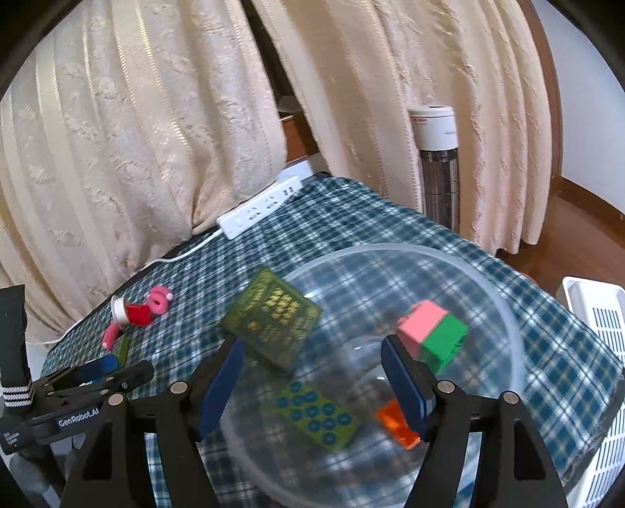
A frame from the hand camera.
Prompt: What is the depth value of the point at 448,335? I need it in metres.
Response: 0.136 metres from the camera.

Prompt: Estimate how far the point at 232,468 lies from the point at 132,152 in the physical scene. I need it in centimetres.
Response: Around 49.3 centimetres, point to point.

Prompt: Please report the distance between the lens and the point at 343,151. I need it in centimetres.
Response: Its depth is about 51.1 centimetres.

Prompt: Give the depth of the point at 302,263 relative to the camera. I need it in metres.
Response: 0.300 metres or so.

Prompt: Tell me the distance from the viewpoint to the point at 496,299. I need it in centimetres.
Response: It's about 13.8 centimetres away.

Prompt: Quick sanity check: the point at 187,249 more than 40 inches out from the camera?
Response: No.

